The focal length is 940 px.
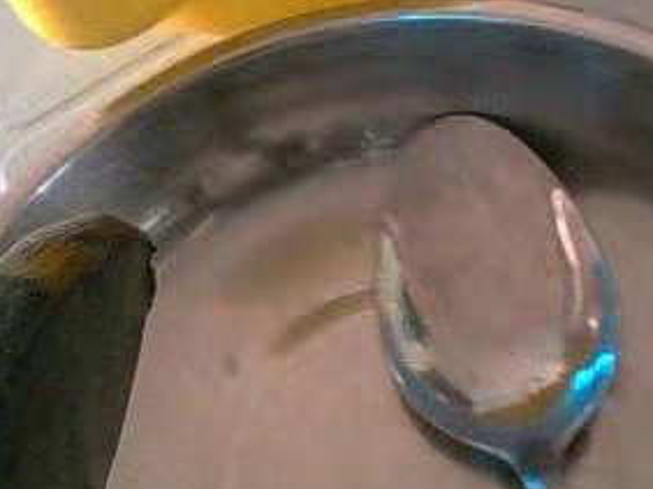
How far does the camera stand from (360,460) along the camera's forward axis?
0.154 metres

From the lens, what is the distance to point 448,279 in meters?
0.163

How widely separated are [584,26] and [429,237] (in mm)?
47

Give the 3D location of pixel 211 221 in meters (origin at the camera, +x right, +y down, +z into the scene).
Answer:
(-0.022, -0.005, 0.181)

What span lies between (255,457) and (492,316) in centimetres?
4.6

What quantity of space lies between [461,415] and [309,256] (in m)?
0.044

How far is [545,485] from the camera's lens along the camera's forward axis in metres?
0.145

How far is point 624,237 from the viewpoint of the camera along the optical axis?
163 millimetres

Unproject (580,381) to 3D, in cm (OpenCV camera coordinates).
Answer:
(4.1, 2.2, 15.0)

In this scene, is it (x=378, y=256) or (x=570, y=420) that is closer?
(x=570, y=420)

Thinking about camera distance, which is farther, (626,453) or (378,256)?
(378,256)

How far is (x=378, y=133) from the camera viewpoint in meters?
0.181

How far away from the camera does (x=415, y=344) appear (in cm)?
15.9

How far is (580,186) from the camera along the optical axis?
0.556 feet

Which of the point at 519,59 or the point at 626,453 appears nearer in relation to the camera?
the point at 626,453

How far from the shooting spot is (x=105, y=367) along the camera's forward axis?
87mm

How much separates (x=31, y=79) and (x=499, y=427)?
15.0 centimetres

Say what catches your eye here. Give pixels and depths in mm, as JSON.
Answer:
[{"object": "spoon", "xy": [501, 288], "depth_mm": 159}]
